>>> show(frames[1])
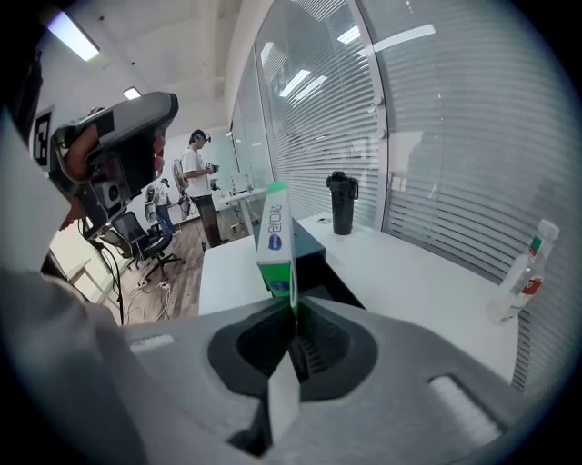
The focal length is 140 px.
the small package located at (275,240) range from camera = 9.5cm
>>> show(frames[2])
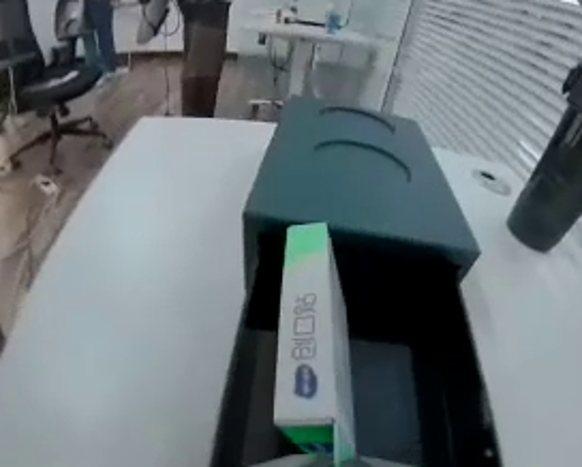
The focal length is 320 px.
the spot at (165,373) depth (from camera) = 17.6cm
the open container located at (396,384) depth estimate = 18.3cm
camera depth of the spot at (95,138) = 220.3cm
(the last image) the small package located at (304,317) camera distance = 12.4cm
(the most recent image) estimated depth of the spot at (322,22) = 151.3cm
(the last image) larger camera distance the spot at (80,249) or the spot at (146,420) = the spot at (80,249)
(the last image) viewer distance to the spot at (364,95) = 156.1cm
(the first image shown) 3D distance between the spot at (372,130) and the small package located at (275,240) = 52.5cm
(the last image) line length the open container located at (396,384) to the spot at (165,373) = 14.5cm
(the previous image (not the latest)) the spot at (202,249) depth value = 218.4cm
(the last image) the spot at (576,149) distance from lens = 24.4cm
